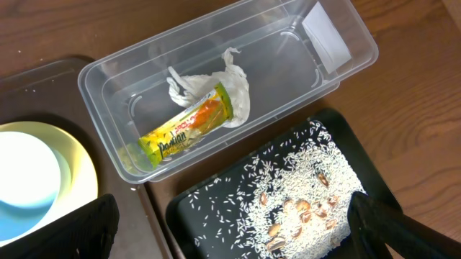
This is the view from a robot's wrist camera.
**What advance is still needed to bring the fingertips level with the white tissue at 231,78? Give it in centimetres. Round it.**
Approx. 25 cm.

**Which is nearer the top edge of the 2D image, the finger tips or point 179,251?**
The finger tips are closer to the top edge than point 179,251.

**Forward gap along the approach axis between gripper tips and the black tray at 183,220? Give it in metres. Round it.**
0.16 m or so.

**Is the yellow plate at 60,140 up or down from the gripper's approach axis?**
Move the gripper down.

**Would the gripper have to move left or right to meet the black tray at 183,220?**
Going by the photo, left.

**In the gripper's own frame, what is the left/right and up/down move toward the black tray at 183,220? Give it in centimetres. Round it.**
Move the gripper 6 cm left and 17 cm down.

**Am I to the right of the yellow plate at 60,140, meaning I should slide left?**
yes

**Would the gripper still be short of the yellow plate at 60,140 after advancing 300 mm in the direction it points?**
no

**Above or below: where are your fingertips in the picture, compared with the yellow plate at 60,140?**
The fingertips appear below the yellow plate at 60,140 in the picture.

